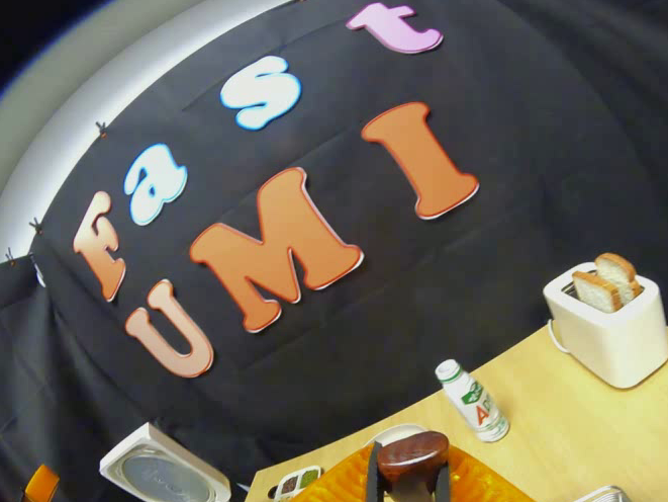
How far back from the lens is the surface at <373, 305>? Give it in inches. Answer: about 30.2 inches
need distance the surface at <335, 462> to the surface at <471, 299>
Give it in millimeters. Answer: about 585 millimeters
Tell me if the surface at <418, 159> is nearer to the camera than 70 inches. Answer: yes
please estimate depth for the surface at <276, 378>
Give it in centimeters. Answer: about 82.4 centimeters
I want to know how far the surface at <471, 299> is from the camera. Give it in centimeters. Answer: about 73.2 centimeters
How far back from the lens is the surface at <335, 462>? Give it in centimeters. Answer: about 64.2 centimeters
